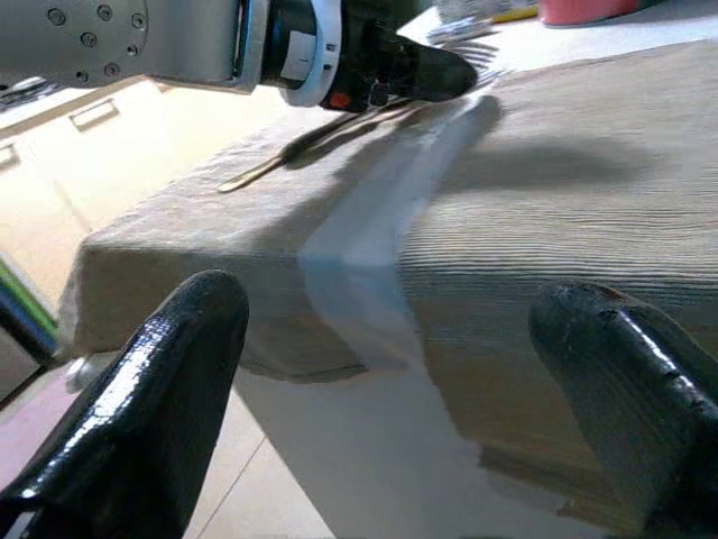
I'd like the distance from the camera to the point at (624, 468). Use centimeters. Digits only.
7.3
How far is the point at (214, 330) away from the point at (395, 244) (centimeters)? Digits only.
9.8
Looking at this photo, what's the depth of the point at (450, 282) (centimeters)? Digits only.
15.2
